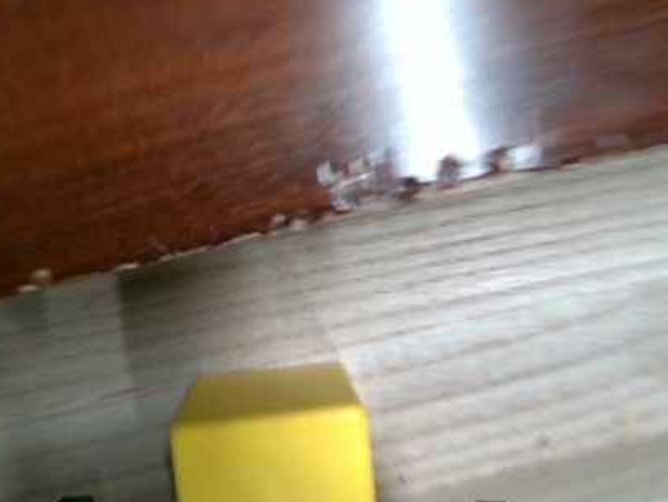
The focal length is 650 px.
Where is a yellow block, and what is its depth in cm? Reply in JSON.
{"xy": [269, 446], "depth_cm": 15.0}
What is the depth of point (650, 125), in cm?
12.3
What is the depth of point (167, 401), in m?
0.21
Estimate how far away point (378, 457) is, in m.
0.22
